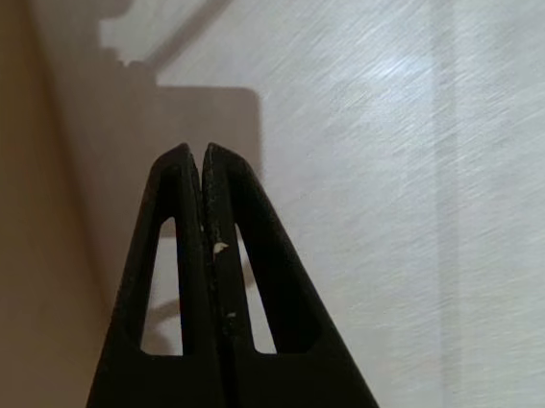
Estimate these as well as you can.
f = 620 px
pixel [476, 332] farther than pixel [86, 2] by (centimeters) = 5.4
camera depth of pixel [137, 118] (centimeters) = 23.3
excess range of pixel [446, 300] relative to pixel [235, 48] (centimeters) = 3.8
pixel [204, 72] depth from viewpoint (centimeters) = 23.2
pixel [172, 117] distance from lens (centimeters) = 23.6
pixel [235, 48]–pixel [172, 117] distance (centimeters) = 3.5
